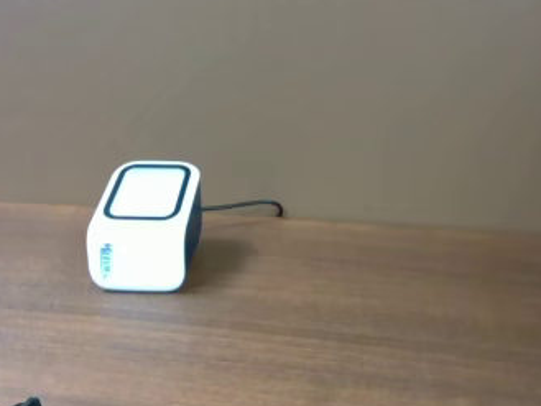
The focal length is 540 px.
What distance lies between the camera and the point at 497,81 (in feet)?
1.811

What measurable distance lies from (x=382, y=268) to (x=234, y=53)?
0.926 feet

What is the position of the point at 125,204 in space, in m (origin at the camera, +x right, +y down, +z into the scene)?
(-0.135, 0.002, 0.514)

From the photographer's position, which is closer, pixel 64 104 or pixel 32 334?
pixel 32 334

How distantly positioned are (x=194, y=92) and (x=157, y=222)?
0.635 ft

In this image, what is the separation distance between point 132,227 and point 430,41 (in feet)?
1.151

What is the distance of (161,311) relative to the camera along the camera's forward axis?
0.470 m

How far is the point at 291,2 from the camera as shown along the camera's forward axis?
0.564 meters

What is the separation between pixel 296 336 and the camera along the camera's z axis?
0.431 meters

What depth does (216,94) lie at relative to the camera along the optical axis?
61.8 cm

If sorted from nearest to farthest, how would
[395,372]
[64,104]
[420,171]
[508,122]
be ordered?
[395,372], [508,122], [420,171], [64,104]

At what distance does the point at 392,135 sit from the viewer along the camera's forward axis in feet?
1.954

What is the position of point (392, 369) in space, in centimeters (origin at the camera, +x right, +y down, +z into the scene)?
(9.2, 12.5, 39.0)

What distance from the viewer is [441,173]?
0.600m

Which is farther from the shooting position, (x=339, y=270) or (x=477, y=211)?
(x=477, y=211)

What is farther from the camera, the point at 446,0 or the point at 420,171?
the point at 420,171

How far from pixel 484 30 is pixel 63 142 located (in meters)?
0.502

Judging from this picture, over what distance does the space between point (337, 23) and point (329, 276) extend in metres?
0.263

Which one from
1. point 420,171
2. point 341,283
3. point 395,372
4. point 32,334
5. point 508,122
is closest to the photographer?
point 395,372

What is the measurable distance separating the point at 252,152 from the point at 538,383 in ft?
1.287

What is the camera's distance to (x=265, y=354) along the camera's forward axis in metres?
0.411

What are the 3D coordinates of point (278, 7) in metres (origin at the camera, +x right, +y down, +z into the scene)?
(0.010, -0.203, 0.569)

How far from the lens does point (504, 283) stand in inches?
19.83
